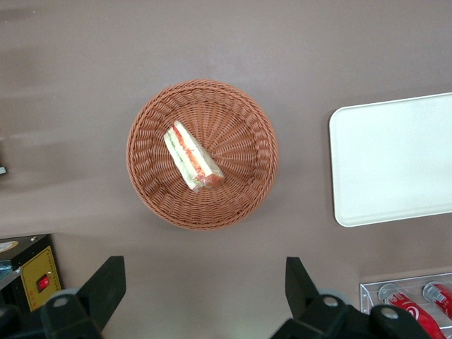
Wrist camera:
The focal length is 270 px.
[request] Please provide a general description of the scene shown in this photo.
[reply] A wicker basket holding a wrapped sandwich rests on a plain grey surface, with a white tray to its right. Red cans in a clear container are partly visible at the lower right, and a black and yellow device with a red switch is at the lower left. Dark gripper parts appear along the bottom edge.
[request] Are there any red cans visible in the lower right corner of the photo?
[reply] Yes, red cans are visible in the lower right corner.
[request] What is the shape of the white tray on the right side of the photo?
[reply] Rectangular with rounded corners
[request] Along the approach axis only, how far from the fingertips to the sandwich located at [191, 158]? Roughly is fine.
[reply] The forward offset of the sandwich located at [191, 158] from the gripper's fingertips along the tool axis is 13 inches.
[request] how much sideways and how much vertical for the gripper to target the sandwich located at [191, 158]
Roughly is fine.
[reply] To face the sandwich located at [191, 158] head-on, the hand should translate 2 inches left and 1 inch up.
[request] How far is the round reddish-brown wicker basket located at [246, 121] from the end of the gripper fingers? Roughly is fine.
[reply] The separation between the fingertips and the round reddish-brown wicker basket located at [246, 121] measures 17 inches.
